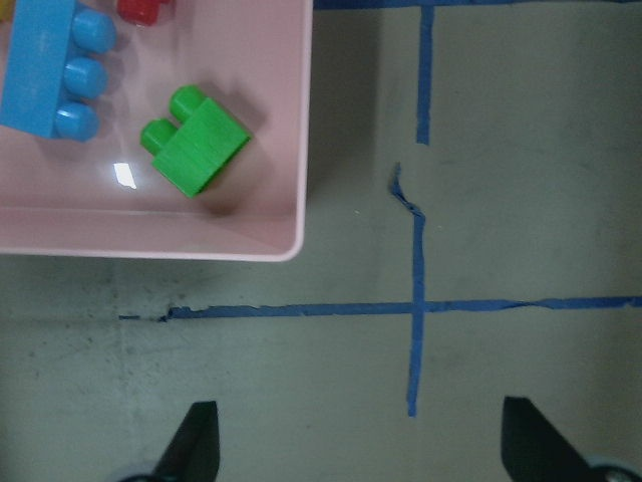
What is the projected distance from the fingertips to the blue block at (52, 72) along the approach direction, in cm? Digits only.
16.9

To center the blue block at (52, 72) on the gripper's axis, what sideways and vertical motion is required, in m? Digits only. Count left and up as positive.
0.194, 0.153

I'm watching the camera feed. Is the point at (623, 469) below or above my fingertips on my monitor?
below

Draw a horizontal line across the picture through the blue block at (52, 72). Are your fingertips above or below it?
below

